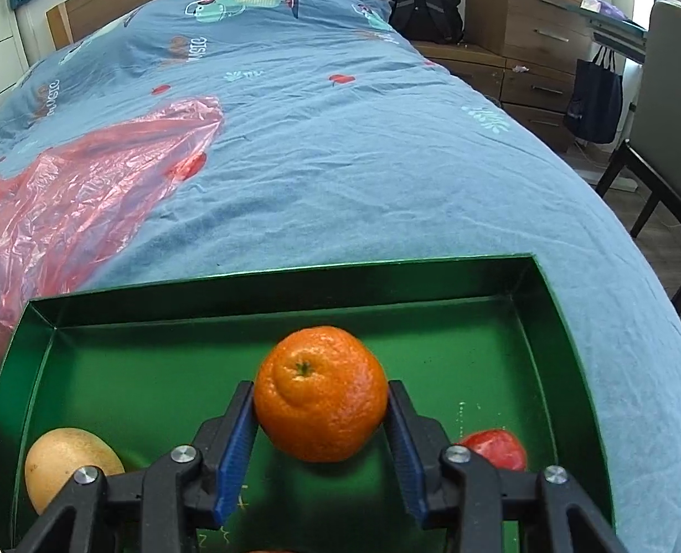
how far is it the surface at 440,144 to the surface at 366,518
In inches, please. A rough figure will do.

roughly 12 inches

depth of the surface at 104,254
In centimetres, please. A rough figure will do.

roughly 20 centimetres

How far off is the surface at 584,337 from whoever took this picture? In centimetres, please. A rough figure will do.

roughly 15 centimetres

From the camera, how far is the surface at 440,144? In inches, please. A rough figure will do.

roughly 11 inches

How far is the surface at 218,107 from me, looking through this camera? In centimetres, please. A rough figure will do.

roughly 40 centimetres

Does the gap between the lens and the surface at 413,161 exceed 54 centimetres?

no

